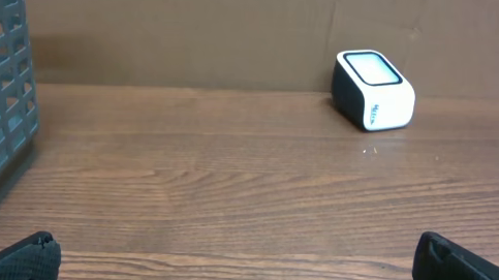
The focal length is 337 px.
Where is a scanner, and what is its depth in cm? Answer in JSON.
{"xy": [374, 90], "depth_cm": 48.0}
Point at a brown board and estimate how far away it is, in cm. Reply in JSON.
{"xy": [189, 17], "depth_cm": 56.7}
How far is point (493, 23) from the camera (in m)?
0.564
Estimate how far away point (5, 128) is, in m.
0.345
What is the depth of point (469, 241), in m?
0.326
